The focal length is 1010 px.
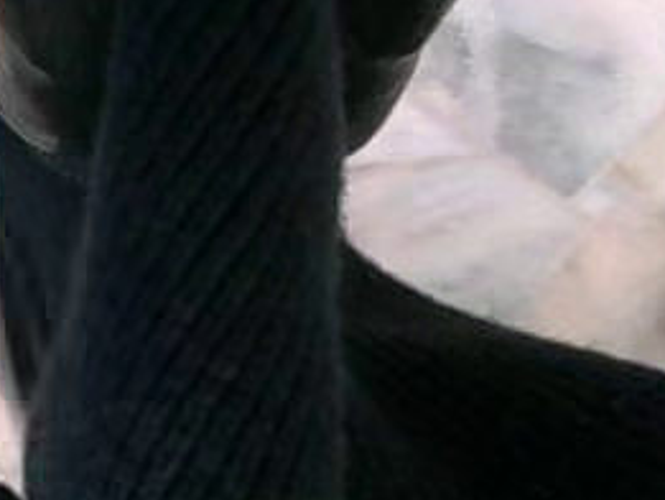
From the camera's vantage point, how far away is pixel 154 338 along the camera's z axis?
5.6 centimetres

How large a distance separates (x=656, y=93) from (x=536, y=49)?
0.129 metres

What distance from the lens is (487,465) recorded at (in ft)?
0.243

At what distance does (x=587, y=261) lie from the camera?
1041mm

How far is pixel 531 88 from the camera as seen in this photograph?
2.937 ft

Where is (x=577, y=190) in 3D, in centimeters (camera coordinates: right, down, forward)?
(22.0, -5.6, 97.7)

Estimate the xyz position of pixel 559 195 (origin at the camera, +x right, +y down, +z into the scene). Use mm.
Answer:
(204, -51, 977)

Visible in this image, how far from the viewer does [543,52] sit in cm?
87.6

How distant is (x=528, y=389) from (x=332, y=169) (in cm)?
2.8

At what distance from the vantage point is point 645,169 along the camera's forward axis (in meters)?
0.983

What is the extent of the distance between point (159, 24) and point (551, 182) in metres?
0.936

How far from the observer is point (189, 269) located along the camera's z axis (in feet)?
0.180

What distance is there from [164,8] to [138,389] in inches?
0.82

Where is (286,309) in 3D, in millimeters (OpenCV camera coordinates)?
(-3, 3, 57)

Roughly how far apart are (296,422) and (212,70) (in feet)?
0.065

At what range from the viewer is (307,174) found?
0.185 ft

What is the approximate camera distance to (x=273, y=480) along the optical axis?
5.6cm

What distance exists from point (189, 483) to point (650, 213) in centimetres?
101.0
